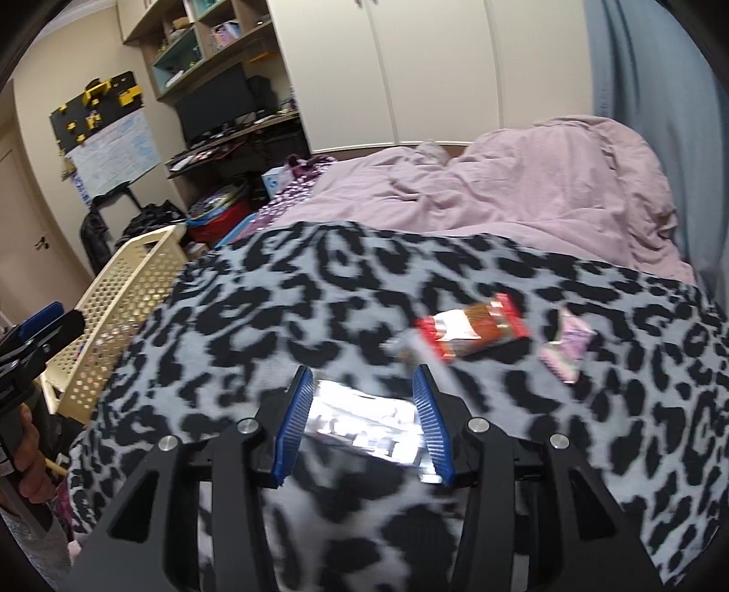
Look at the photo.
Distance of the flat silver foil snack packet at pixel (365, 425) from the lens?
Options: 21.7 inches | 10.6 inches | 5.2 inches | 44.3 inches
5.2 inches
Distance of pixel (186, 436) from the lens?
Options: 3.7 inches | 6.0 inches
6.0 inches
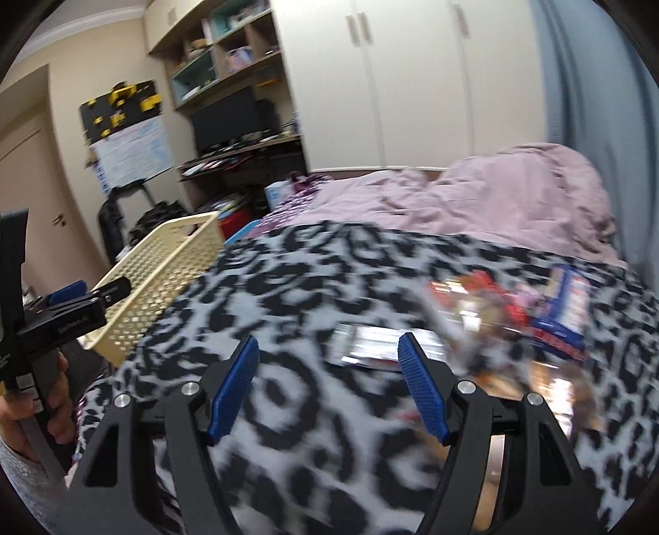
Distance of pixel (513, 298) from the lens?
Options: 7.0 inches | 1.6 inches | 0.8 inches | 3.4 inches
7.0 inches
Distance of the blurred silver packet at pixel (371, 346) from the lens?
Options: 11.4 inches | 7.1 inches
7.1 inches
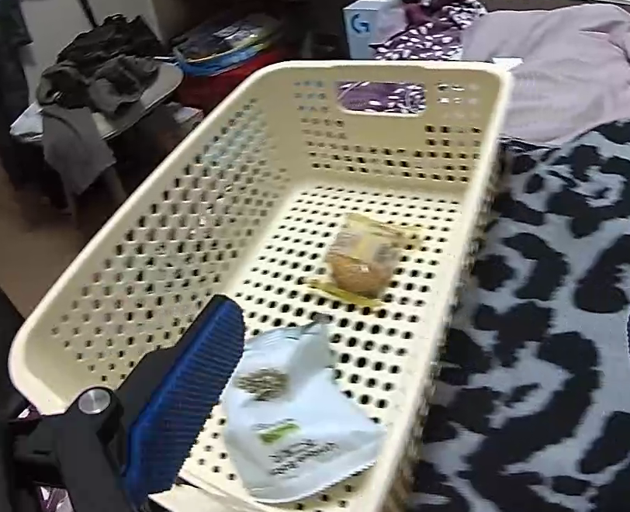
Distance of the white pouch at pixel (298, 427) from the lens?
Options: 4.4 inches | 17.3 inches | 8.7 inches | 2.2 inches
8.7 inches
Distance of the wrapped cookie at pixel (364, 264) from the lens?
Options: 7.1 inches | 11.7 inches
11.7 inches
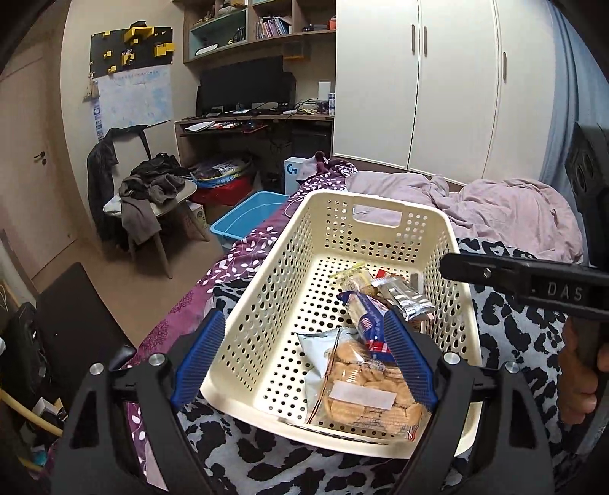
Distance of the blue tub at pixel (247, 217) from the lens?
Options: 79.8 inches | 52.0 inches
52.0 inches
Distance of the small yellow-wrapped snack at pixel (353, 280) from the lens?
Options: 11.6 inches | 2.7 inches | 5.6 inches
11.6 inches
